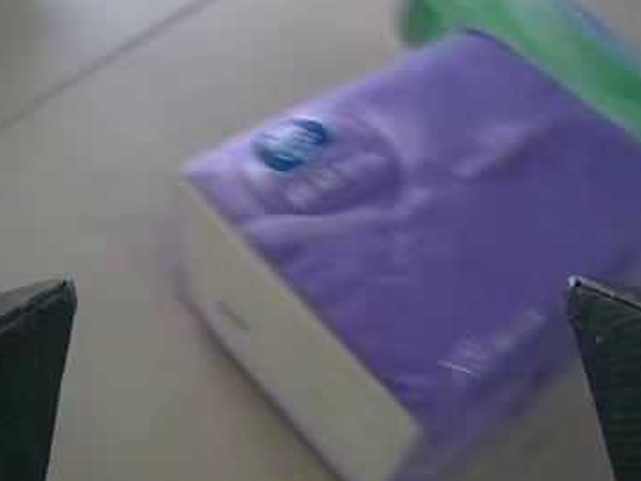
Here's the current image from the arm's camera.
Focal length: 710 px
<question>depth from camera for the surface at [267, 134]
[centimeters] Use a full sentence.</question>
<answer>The photo places the surface at [267, 134] at a depth of 17.3 centimeters.</answer>
<question>depth from camera for the surface at [20, 332]
[centimeters] Use a full sentence.</question>
<answer>The photo places the surface at [20, 332] at a depth of 7.8 centimeters.</answer>
<question>depth from camera for the surface at [132, 65]
[centimeters] Use a full sentence.</question>
<answer>The photo places the surface at [132, 65] at a depth of 32.0 centimeters.</answer>
